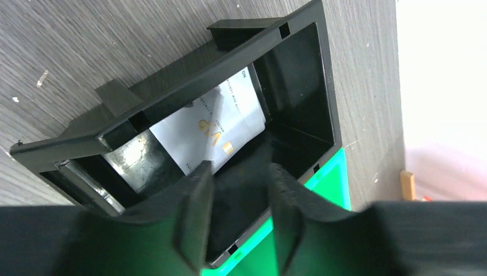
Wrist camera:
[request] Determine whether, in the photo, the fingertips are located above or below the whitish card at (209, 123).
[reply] In the photo, the fingertips are below the whitish card at (209, 123).
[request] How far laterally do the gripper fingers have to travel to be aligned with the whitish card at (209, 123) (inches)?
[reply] Just about 1.0 in to the left.
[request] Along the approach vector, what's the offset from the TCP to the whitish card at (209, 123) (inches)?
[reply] 2.2 in from the fingertips.
